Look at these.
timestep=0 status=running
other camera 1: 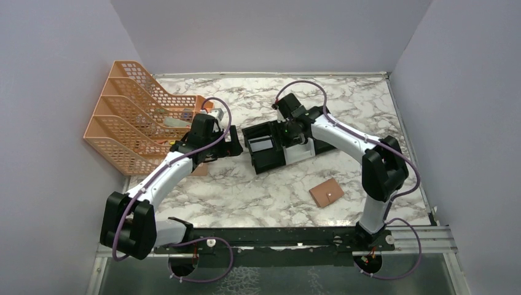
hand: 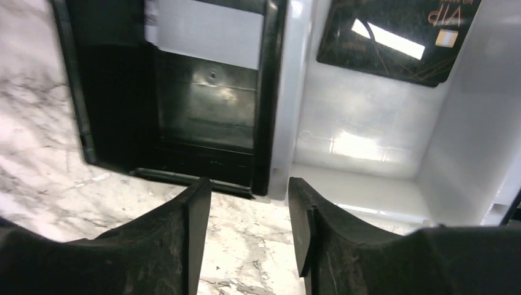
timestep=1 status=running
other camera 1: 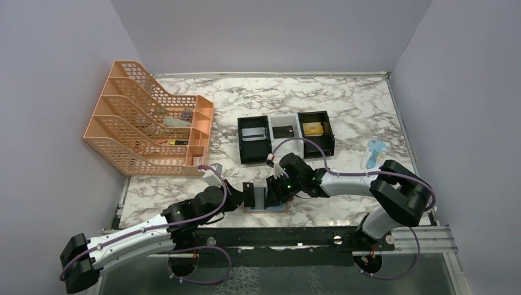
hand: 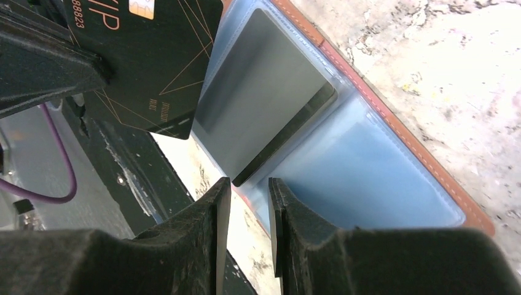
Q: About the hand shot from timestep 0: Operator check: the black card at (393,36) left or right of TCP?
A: Right
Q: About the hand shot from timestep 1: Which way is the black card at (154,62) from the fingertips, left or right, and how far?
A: 3.9 centimeters left
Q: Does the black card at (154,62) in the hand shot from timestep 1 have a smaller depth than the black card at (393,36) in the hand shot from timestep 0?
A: Yes
